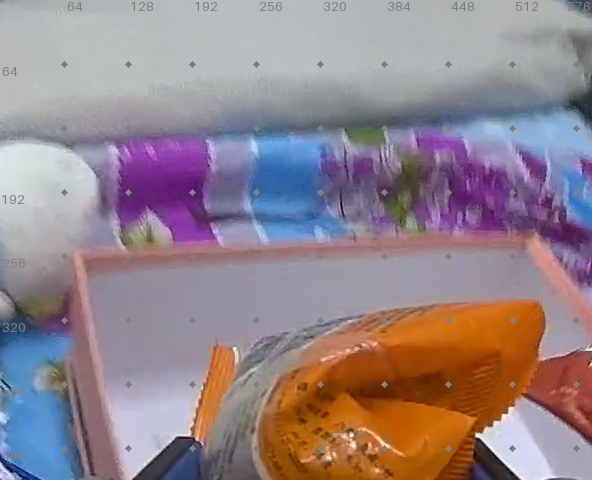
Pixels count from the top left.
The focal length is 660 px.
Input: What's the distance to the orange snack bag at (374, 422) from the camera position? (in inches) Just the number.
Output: 4.8
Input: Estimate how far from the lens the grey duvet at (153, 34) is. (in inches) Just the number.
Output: 25.9
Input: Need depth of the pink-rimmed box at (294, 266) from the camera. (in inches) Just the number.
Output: 16.3
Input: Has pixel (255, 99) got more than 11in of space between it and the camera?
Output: Yes
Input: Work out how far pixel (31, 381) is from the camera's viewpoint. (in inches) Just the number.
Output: 15.8
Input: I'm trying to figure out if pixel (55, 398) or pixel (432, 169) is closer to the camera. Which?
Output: pixel (55, 398)
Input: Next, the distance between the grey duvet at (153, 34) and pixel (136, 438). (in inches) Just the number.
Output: 16.8
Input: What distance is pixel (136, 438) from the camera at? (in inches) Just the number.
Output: 15.8
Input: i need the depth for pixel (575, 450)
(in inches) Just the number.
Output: 17.6
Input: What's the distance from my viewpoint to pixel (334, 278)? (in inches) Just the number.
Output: 17.1
